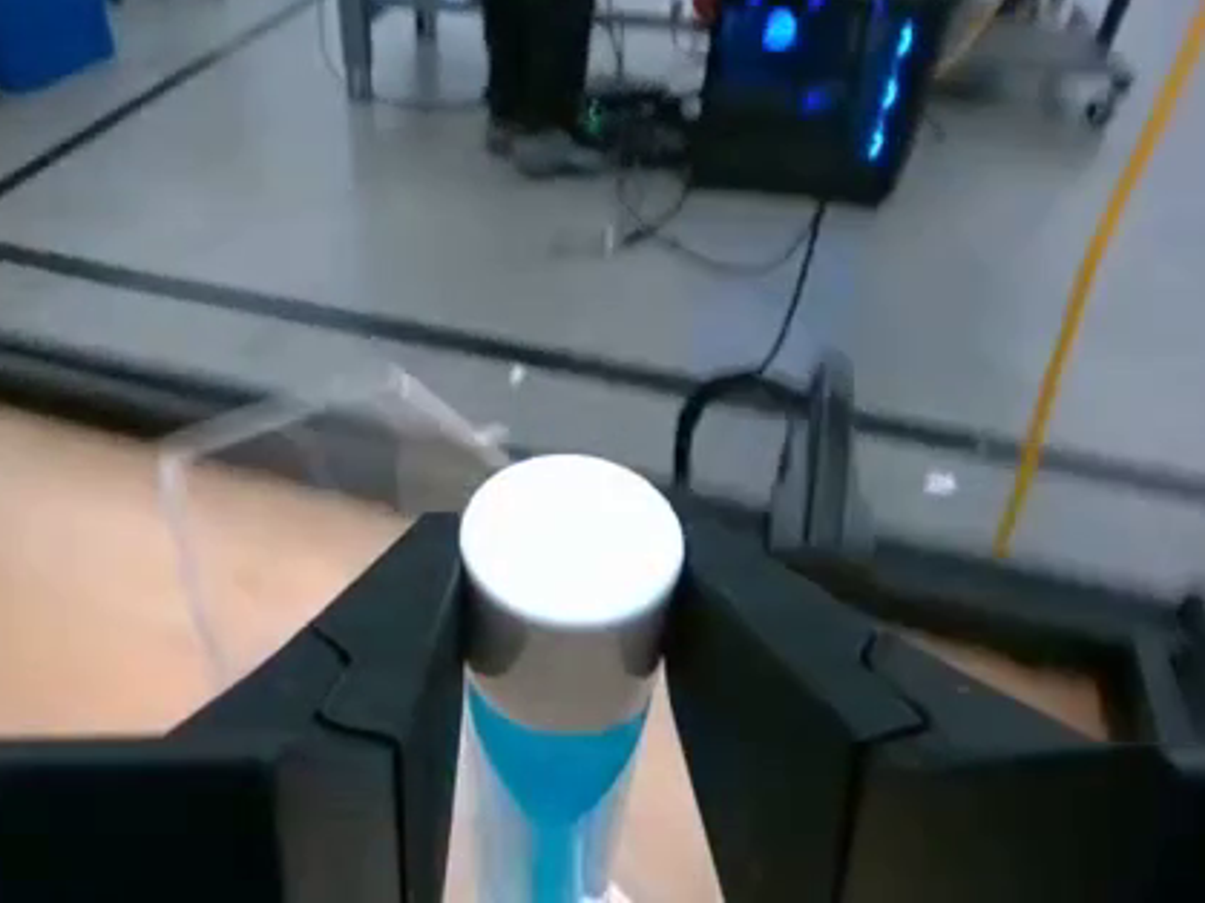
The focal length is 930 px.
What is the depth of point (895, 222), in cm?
205.0
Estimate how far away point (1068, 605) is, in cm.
22.6
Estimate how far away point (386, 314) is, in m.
1.812
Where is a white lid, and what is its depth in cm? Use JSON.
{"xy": [573, 544], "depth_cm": 9.6}
